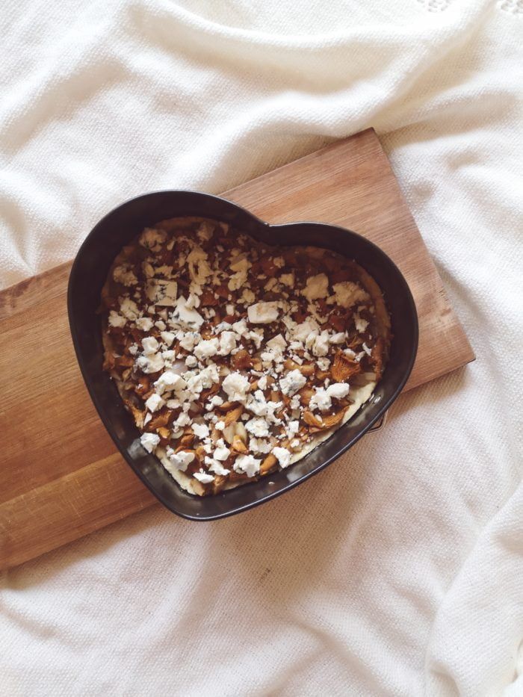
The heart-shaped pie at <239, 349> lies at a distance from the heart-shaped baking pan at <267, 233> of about 3 inches.
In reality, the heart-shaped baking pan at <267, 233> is 9 inches wide.
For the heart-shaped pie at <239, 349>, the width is 8 inches.
